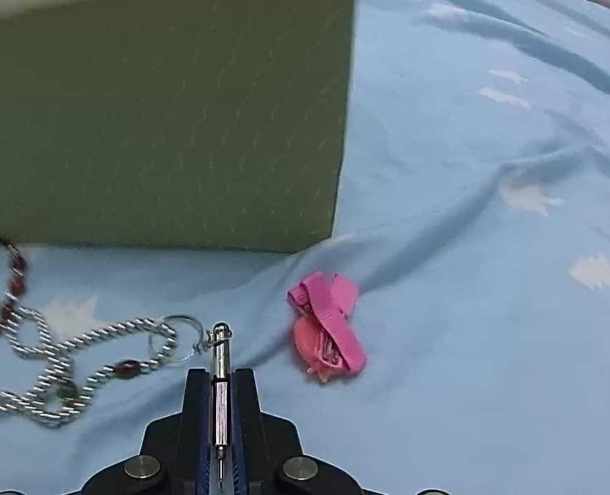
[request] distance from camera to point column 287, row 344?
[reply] 14.6 centimeters
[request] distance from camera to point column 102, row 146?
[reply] 13.6 centimeters
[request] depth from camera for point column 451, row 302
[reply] 16.3 centimeters
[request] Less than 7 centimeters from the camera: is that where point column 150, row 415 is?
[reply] no
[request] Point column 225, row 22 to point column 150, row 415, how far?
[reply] 11.9 centimeters
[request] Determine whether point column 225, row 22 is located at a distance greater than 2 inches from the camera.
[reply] yes
